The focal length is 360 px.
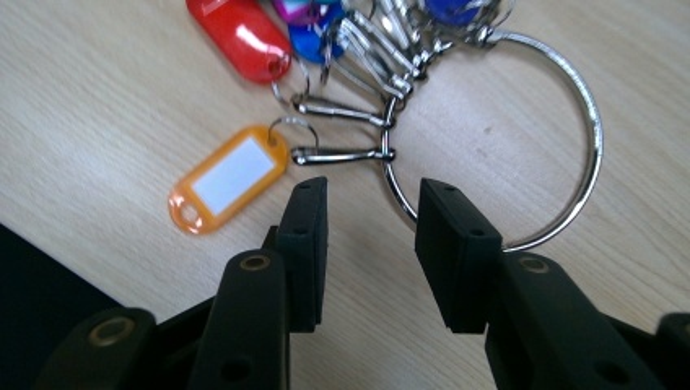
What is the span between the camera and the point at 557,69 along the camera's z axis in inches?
5.60

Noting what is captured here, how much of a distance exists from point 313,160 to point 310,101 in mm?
21

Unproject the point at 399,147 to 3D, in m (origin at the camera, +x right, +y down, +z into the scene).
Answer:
(0.021, -0.018, 0.135)

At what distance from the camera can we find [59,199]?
123 millimetres

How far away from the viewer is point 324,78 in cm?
12.6

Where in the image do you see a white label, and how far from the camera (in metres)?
(228, 174), 0.124 metres

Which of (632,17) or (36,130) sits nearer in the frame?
(36,130)

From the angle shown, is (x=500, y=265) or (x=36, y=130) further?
(x=36, y=130)

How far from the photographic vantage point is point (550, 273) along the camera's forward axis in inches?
2.64

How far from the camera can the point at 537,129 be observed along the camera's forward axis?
0.141m

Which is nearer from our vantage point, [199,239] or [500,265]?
[500,265]

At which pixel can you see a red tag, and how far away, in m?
[241,38], 0.124 m

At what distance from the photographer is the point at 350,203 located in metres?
0.133

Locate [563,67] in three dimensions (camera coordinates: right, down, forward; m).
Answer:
(0.089, -0.052, 0.142)

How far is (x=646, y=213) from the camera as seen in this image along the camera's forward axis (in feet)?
0.475

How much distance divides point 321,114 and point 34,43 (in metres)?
0.103

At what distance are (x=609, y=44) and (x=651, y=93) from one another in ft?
0.089

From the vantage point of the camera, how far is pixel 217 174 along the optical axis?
0.406ft

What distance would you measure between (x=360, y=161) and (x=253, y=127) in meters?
0.041
